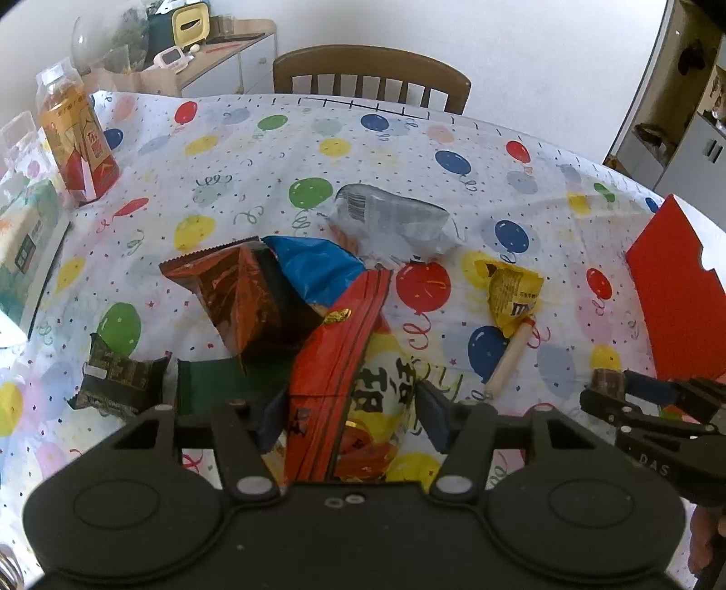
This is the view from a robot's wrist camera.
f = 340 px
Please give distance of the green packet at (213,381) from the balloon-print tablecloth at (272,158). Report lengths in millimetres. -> about 261 millimetres
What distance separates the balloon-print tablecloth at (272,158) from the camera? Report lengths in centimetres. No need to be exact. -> about 34 centimetres
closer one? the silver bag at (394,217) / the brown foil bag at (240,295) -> the brown foil bag
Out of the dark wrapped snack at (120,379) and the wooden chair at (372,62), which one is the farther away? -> the wooden chair
